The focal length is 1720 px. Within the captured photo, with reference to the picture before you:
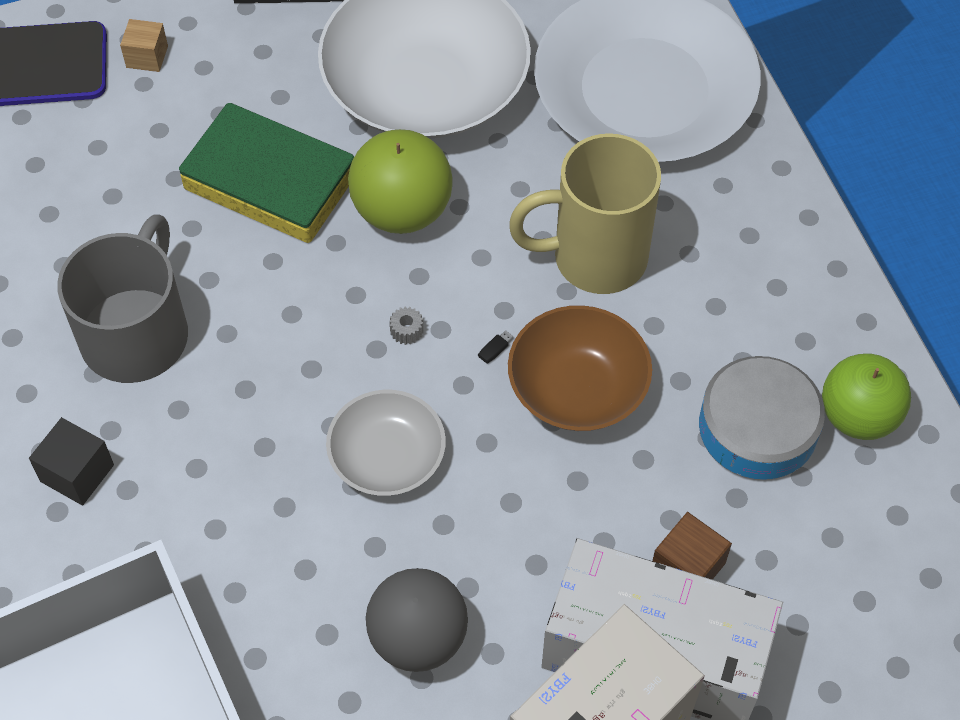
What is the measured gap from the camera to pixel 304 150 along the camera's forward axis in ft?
4.329

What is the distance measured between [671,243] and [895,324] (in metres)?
0.177

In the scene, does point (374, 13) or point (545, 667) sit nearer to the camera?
point (545, 667)

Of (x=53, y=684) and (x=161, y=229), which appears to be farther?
(x=161, y=229)

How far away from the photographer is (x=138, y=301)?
1277 millimetres

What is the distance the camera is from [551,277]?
50.92 inches

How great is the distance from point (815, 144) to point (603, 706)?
1.382 m

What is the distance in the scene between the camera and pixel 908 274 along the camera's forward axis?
2.107 m

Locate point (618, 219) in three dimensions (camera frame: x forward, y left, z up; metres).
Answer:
(1.202, -0.097, 0.098)

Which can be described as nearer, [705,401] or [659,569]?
[659,569]

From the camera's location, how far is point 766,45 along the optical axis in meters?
2.290

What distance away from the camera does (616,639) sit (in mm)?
979

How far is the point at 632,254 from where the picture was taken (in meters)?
1.249

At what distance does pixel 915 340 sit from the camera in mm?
1266

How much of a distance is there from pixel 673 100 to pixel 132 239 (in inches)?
17.59

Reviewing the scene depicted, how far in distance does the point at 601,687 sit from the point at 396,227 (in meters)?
0.441

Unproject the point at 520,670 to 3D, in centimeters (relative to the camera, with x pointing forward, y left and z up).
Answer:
(113.8, -2.7, -20.6)

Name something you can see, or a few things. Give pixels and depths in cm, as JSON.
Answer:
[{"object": "can", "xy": [761, 417], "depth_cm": 119.4}, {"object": "gear", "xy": [403, 320], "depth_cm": 126.6}]
